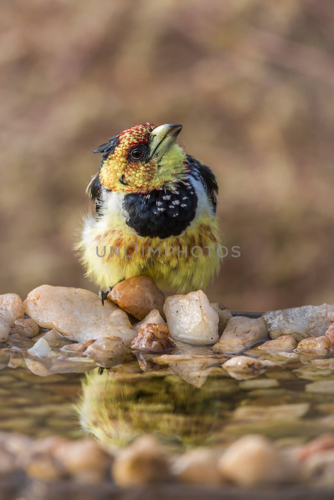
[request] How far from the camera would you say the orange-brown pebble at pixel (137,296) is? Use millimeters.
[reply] approximately 644 mm
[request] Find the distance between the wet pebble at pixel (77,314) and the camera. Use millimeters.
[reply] approximately 625 mm
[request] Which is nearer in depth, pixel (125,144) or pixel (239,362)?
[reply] pixel (239,362)
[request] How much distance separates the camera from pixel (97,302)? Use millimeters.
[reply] approximately 644 mm
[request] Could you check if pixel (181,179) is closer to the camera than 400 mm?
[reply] no
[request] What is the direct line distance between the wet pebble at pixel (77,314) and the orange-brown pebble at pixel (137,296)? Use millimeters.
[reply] approximately 48 mm
